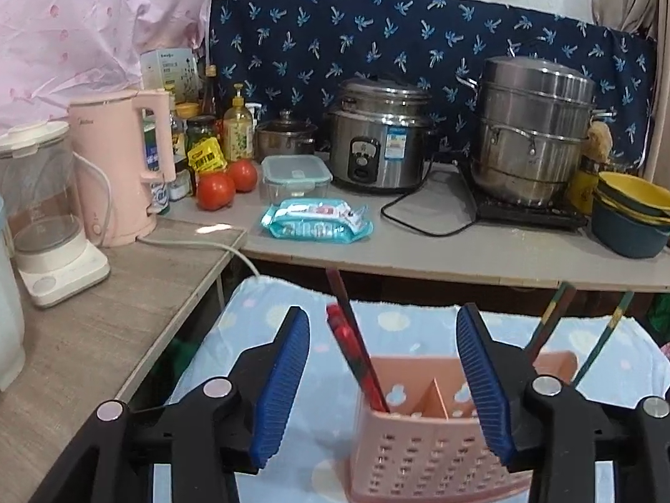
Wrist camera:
Say which is nearer to the lens: the steel steamer pot or the pink kettle.
The pink kettle.
What's the actual width across the rice cooker? Report lengths in inches. A rough figure will do.
9 inches.
If I'm looking through this camera, how far away is the rice cooker? Report lengths in inches. A rough figure will do.
34 inches.
I want the one farther from the camera, the pink basket or the counter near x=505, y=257.
The counter.
